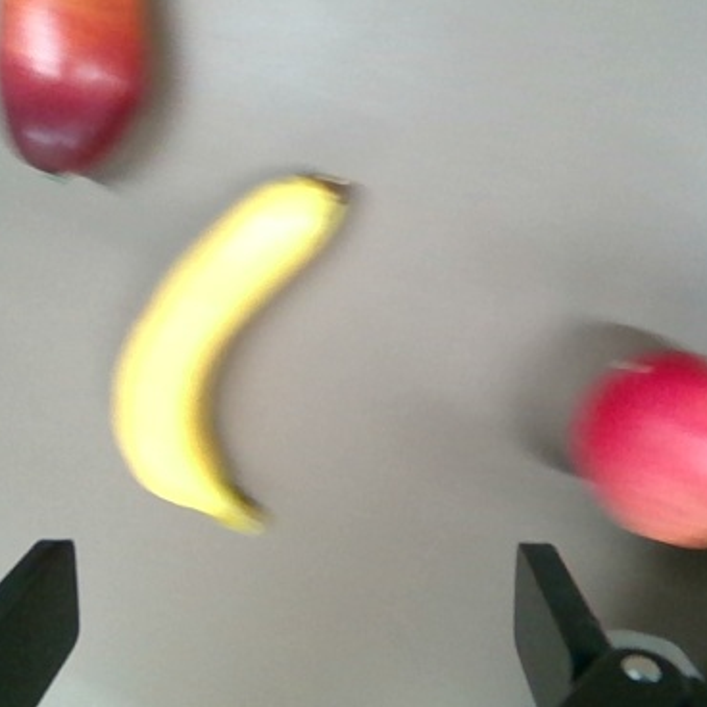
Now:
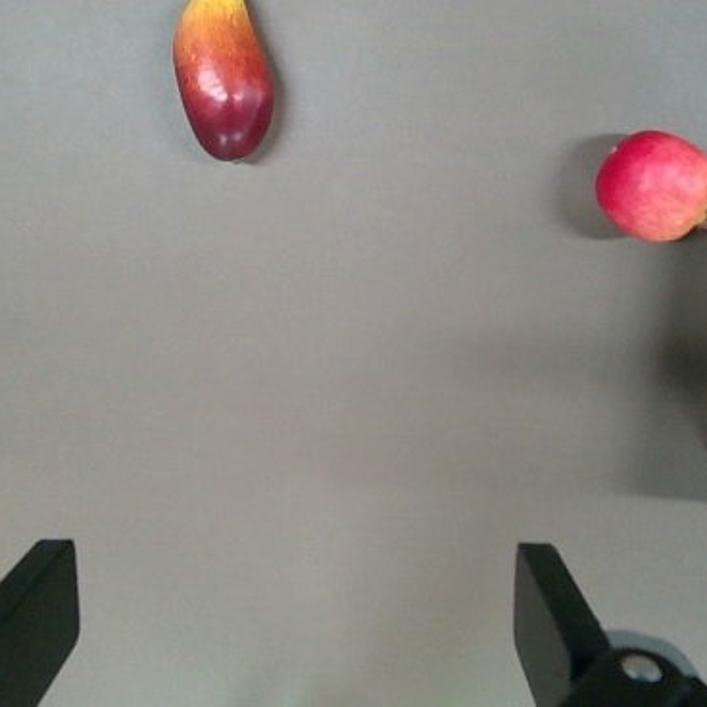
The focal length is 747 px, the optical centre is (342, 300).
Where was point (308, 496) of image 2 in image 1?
hidden
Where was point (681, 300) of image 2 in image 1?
[655, 597]
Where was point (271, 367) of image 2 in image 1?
[53, 468]
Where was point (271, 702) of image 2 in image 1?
out of view
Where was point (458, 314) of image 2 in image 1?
[328, 496]
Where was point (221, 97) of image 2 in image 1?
[47, 71]
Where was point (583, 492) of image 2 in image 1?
out of view
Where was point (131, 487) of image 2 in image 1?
out of view
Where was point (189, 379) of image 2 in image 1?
out of view
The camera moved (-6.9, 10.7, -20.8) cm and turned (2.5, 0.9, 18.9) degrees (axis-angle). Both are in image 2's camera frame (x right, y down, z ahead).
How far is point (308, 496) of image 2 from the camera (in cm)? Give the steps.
Match in image 1: hidden, so can't triangulate
Depth by eye ≈ 64.5 cm
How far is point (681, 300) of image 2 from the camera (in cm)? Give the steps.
Match in image 1: (655, 597)
Lens distortion: small
Without the rotation = (655, 597) rotated by (-2.5, -0.9, -18.9) degrees = (731, 515)
Parallax in y = 515 - 300 = 215 px
Pixels from centre = 515 - 300 = 215 px
Depth = (focal length * move down - pixels from centre * move ahead) / parallax = (747 * 10.7 - 215 * (-20.8)) / 215 = (7992.9 - (-4472)) / 215 = 12464.9 / 215 = 58.0 cm
